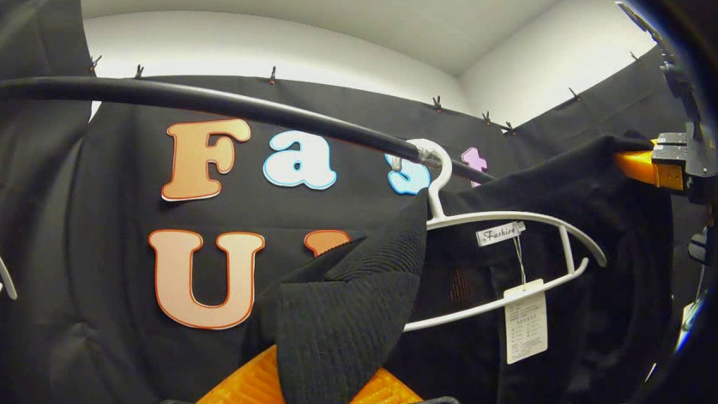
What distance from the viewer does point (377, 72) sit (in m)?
1.83

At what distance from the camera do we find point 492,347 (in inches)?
8.12

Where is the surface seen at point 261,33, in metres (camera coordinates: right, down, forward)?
(-0.603, -1.336, 1.463)

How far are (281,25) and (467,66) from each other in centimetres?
181.4

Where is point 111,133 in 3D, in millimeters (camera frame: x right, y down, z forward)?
(-885, -304, 666)

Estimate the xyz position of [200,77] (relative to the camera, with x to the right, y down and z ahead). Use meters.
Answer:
(-0.646, -0.619, 0.914)

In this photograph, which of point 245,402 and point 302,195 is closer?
point 245,402

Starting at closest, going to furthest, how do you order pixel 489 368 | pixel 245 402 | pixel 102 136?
pixel 245 402
pixel 489 368
pixel 102 136

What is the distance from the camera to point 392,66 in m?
1.97

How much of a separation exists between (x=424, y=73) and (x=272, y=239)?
7.125ft

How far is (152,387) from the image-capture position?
0.48 metres

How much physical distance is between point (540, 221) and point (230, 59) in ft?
5.30

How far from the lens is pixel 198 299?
637 mm

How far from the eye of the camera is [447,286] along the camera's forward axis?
0.754ft

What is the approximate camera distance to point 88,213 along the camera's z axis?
1.791ft

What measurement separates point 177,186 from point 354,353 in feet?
2.78

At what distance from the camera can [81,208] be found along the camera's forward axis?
530 millimetres

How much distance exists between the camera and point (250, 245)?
725mm

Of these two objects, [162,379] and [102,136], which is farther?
[102,136]

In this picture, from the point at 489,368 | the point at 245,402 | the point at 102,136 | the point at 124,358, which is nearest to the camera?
the point at 245,402

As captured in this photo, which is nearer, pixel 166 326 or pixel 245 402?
pixel 245 402

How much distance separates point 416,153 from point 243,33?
71.82 inches

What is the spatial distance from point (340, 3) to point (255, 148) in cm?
180.3
